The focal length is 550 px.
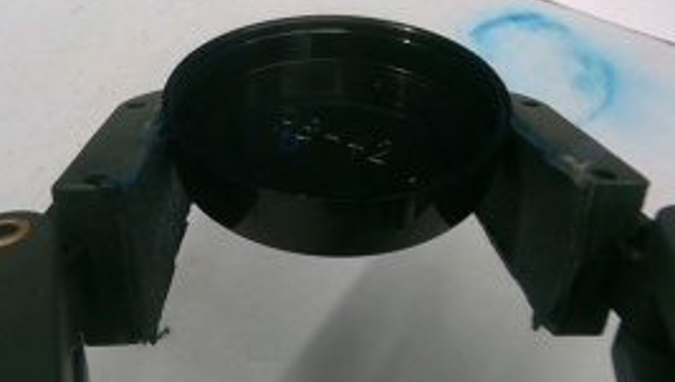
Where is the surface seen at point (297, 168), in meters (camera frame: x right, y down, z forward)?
(-0.007, -0.004, 0.089)

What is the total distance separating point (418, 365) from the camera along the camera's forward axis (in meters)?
0.13

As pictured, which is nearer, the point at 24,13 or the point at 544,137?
the point at 544,137

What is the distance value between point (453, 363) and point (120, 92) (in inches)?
5.29

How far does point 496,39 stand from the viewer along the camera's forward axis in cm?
18.2

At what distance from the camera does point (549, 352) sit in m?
0.13

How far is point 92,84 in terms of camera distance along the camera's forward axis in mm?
184

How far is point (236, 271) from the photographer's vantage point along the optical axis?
0.483ft

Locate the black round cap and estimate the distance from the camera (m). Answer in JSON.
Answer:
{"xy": [337, 135], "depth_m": 0.094}

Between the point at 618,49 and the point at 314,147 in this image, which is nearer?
the point at 314,147

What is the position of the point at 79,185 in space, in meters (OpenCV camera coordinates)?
(-0.032, -0.001, 0.065)

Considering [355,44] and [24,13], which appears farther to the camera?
[24,13]

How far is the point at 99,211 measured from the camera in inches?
2.59

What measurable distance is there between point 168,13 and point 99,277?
15.5 centimetres

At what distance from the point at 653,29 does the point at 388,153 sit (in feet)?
0.45

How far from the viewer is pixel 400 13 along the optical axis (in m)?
0.19

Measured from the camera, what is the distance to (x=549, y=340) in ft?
0.44

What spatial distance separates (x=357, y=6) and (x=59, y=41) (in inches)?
4.38
